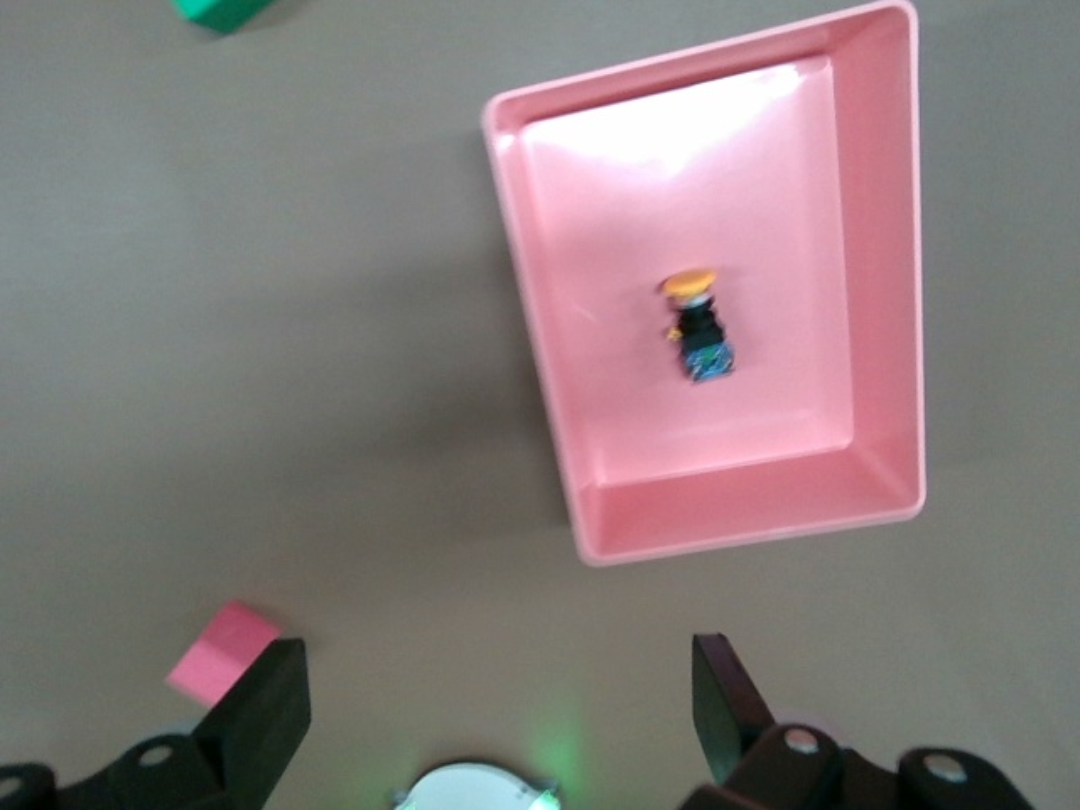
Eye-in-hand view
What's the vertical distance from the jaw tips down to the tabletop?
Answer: approx. 37.4 centimetres
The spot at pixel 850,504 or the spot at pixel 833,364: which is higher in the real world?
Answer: the spot at pixel 850,504
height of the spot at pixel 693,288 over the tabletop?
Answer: approx. 3.5 centimetres
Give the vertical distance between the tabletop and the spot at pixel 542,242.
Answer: approx. 0.0 centimetres
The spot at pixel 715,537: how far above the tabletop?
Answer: approx. 8.5 centimetres
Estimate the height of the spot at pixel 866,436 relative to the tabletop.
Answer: approx. 2.0 centimetres
